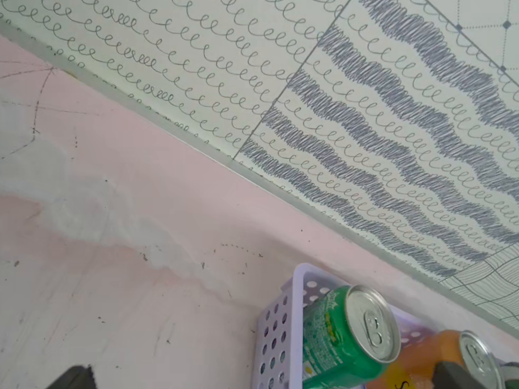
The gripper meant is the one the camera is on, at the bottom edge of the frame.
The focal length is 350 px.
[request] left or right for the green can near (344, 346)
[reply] My answer: right.
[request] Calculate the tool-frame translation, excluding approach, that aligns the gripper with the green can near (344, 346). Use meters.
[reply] The gripper should go 0.057 meters right and 0.119 meters down.
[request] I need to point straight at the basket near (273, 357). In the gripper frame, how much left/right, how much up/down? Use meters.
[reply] The in-plane displacement from the gripper axis to the basket near (273, 357) amounts to 0.008 meters right and 0.160 meters down.
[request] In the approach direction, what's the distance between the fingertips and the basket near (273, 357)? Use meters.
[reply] 0.136 meters more.
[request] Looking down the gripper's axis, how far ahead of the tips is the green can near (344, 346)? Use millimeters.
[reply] 111 millimeters ahead.
